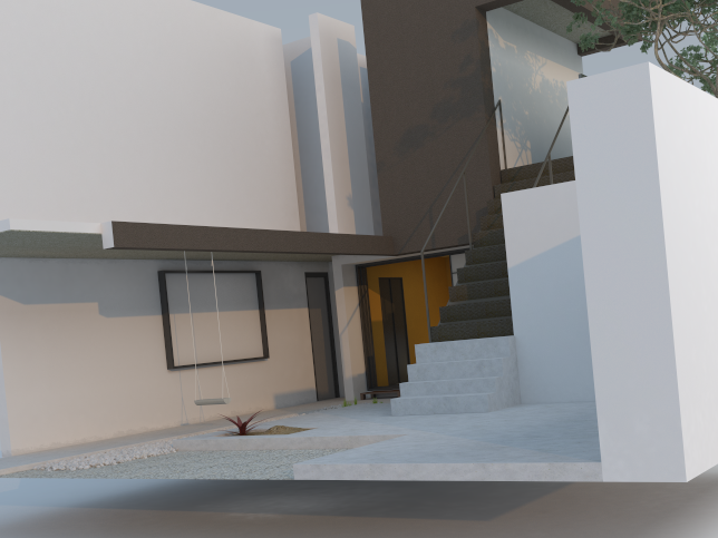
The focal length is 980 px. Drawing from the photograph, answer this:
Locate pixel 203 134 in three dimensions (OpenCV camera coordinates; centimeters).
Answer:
(-216, -186, 1383)

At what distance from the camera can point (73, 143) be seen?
11.9 m

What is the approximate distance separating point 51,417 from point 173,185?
3655 mm

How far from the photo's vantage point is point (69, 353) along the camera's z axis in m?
11.4

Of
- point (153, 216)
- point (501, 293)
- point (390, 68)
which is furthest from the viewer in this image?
point (390, 68)

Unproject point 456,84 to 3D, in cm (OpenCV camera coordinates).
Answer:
(129, -243, 1331)

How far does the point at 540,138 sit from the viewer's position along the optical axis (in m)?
14.5

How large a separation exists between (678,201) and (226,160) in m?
9.20

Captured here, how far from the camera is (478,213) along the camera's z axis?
1311cm

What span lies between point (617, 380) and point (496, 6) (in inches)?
338

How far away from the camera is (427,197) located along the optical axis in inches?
534

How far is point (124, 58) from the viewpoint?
12777 millimetres

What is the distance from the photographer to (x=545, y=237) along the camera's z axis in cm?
1028

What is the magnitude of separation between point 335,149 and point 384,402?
3.97 meters

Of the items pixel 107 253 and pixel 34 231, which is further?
pixel 107 253

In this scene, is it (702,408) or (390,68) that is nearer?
(702,408)

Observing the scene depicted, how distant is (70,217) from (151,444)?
3084 millimetres

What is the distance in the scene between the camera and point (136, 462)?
362 inches

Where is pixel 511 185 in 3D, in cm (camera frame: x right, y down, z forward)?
(196, -107, 1286)

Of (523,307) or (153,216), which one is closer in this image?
(523,307)

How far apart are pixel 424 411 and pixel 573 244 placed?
230cm

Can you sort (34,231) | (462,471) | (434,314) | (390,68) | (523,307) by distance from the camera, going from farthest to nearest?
(434,314) > (390,68) > (523,307) > (34,231) > (462,471)

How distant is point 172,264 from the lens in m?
13.0
